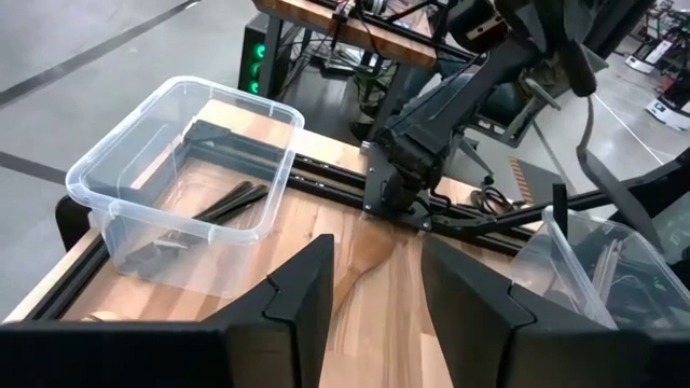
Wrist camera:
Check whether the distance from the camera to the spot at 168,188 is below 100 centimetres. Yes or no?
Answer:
yes
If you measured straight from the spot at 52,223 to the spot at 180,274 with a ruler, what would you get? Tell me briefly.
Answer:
The Euclidean distance from the spot at 52,223 to the spot at 180,274 measures 1289 millimetres.
